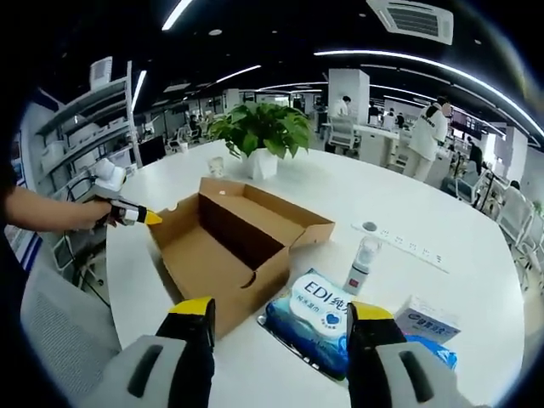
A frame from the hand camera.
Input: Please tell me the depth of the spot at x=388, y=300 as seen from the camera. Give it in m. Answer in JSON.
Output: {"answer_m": 0.25}
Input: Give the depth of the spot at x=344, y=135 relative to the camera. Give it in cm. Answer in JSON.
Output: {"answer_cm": 282}
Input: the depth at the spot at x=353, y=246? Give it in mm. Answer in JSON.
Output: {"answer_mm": 373}
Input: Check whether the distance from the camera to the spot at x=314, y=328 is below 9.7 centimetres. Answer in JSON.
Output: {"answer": false}
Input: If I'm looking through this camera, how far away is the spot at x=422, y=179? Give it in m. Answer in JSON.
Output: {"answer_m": 2.03}
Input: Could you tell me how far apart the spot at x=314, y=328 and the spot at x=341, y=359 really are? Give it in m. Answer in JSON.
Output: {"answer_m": 0.05}
